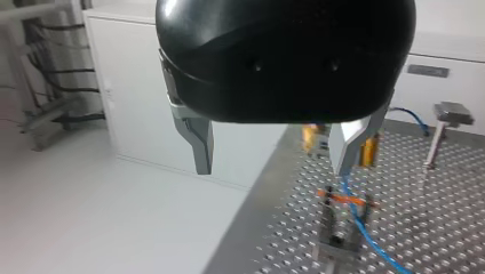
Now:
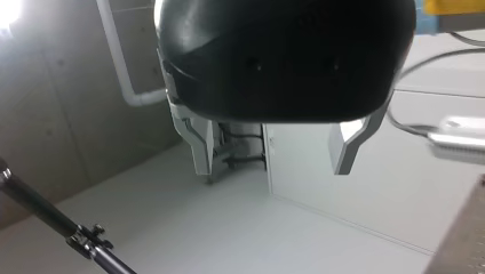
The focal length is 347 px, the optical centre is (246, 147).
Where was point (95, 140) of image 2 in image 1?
out of view
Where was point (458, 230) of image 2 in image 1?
[276, 151]
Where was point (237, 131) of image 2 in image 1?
[69, 85]
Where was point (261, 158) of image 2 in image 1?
[102, 115]
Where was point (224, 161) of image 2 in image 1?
[56, 121]
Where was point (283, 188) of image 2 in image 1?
[128, 146]
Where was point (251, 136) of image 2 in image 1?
[87, 90]
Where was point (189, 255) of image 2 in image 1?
[12, 230]
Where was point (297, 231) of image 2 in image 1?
[145, 188]
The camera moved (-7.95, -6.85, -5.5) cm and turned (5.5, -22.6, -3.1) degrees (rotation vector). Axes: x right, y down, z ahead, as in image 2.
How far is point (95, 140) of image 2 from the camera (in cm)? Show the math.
Same point in image 1: out of view, so can't triangulate
Depth ≈ 232.6 cm
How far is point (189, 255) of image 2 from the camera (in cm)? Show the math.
Same point in image 1: (12, 230)
Lens distortion: small
Corrected for the turn = (12, 230) rotated by (-5.5, 22.6, 3.1) degrees = (169, 242)
Parallax in x = 169 − 189 = -20 px
Pixels from centre = 169 − 246 = -77 px
Depth = (focal length × move right − pixels from centre × move ahead) / parallax = (347 × (-7.95) − (-77) × (-5.5)) / (-20) = (-2758.65 − 423.5) / (-20) = -3182.15 / (-20) = 159.1 cm
